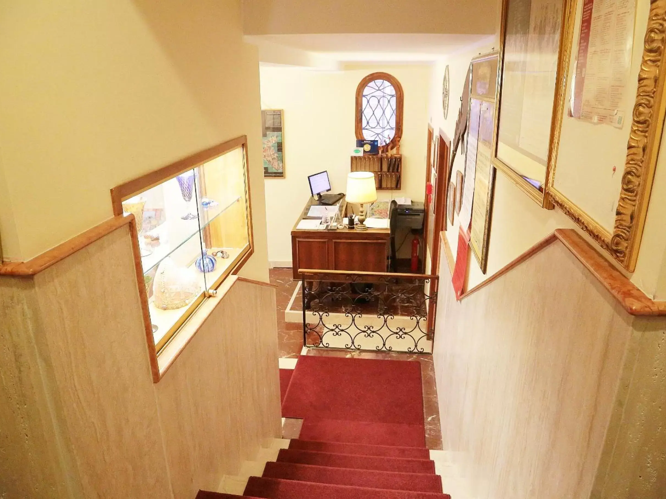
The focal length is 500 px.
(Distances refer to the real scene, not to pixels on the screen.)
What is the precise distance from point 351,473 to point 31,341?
7.75ft

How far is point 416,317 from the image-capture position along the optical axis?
5.62 meters

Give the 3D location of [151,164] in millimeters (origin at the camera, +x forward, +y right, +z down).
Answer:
(1701, -612, -286)

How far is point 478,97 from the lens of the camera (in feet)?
9.96

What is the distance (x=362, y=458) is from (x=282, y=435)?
90cm

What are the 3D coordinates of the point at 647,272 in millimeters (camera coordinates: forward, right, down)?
(1047, 654, 49)

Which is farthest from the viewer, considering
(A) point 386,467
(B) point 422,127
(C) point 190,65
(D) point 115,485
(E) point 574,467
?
(B) point 422,127

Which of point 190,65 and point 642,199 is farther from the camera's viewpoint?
point 190,65

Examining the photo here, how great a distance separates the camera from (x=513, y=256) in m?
2.17

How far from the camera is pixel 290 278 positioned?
7633 mm

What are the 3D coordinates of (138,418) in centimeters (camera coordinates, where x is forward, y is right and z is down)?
(166, -64, 56)

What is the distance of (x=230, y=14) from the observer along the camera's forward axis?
249 cm

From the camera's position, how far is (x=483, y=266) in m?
2.77

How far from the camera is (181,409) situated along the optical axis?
2.02m

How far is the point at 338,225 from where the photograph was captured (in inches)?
261

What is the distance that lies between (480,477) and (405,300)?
4176 mm

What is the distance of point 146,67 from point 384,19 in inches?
57.7

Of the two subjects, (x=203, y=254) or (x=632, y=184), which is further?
(x=203, y=254)

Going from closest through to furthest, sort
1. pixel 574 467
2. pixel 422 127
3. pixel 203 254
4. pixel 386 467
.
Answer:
pixel 574 467, pixel 203 254, pixel 386 467, pixel 422 127

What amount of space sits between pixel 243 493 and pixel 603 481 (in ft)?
6.53

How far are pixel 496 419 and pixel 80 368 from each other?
5.61 feet

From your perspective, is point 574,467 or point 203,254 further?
point 203,254

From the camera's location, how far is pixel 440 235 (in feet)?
15.9
